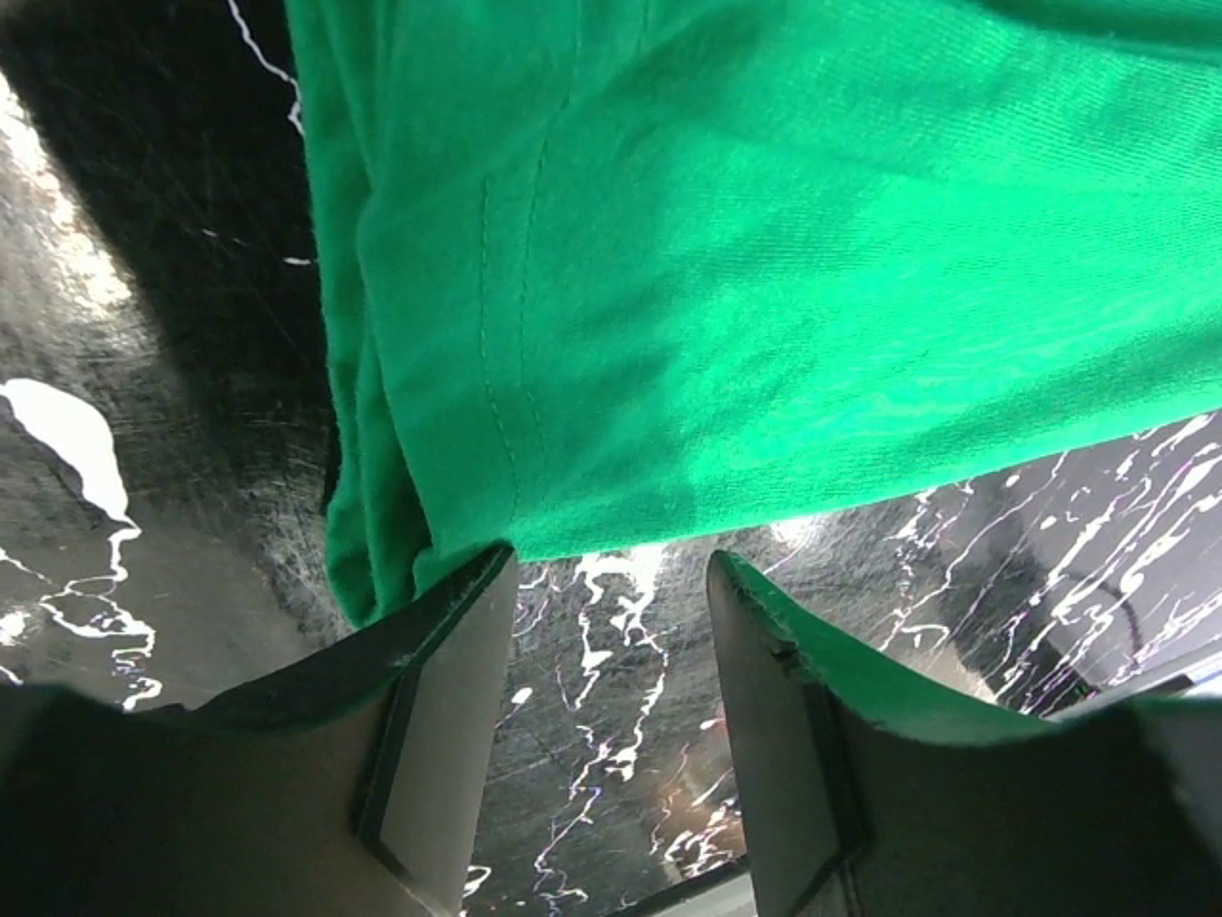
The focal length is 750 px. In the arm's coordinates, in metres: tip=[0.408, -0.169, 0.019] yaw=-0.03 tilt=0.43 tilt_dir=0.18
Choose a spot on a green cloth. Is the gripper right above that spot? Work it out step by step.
Green cloth: pixel (680, 268)
Where the gripper would land: (601, 556)
Offset right in the image ≈ 0.013 m
Offset up in the image ≈ 0.060 m
Image right, in the arm's axes = (cos(yaw), sin(yaw)) = (cos(-0.03), sin(-0.03)) = (1.000, -0.030)
Image up, in the arm's axes = (-sin(yaw), cos(yaw)) = (0.030, 1.000)
Move = offset right × image right + offset up × image up = 0.013 × (1.000, -0.030) + 0.060 × (0.030, 1.000) = (0.015, 0.060) m
New position = tip + move = (0.408, -0.169) + (0.015, 0.060) = (0.423, -0.109) m
Length of the move = √(0.015² + 0.060²) = 0.062 m
Lined up (within 0.02 m)? 0.062 ≥ 0.02, so no
